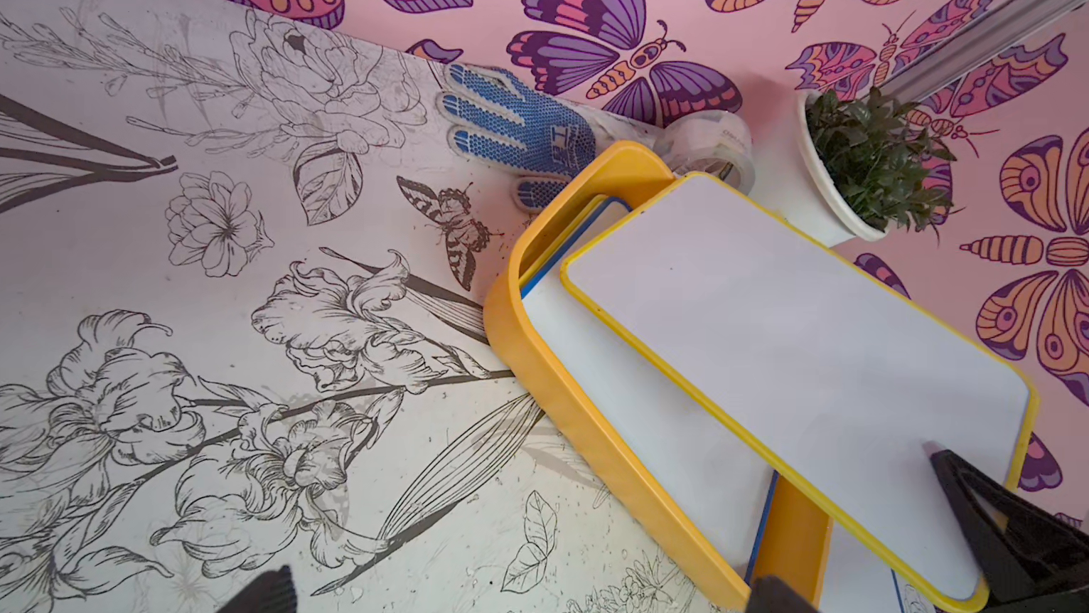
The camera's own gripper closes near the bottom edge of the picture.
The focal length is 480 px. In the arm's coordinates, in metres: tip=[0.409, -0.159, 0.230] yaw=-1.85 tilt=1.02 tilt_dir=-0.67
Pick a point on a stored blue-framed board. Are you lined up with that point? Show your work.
Stored blue-framed board: pixel (639, 414)
Going straight down, the gripper lands at: (315, 582)
Offset right in the image ≈ 0.231 m
Offset up in the image ≈ 0.115 m
Image right, in the arm's axes = (cos(yaw), sin(yaw)) = (cos(-1.85), sin(-1.85)) = (-0.276, -0.961)
Image up, in the arm's axes = (-sin(yaw), cos(yaw)) = (0.961, -0.276)
Move = offset right × image right + offset up × image up = 0.231 × (-0.276, -0.961) + 0.115 × (0.961, -0.276) = (0.047, -0.254) m
Target = tip + move = (0.409, -0.159) + (0.047, -0.254) = (0.456, -0.413) m
Distance to move = √(0.047² + (-0.254)²) = 0.258 m
Lined up (within 0.02 m)? 0.258 ≥ 0.02, so no
